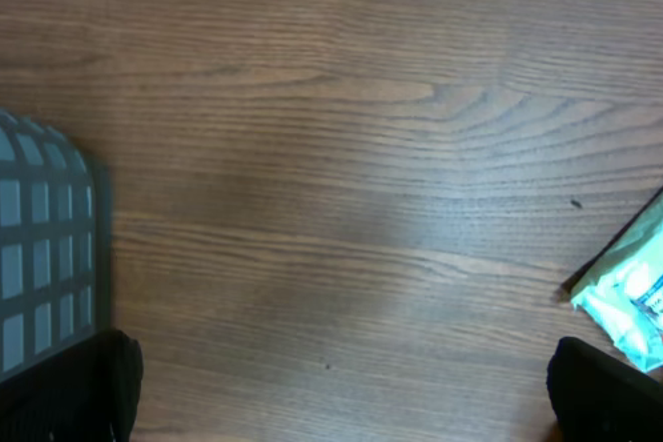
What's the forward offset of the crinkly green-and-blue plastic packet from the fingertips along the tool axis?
About 16.1 centimeters along the axis.

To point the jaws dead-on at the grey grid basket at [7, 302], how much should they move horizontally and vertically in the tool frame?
Move the gripper 16.1 centimeters to the left and 6.2 centimeters down.

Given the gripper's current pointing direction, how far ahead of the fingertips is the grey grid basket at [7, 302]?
Looks like 9.3 centimeters.

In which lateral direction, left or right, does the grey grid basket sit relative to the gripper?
Looks like left.

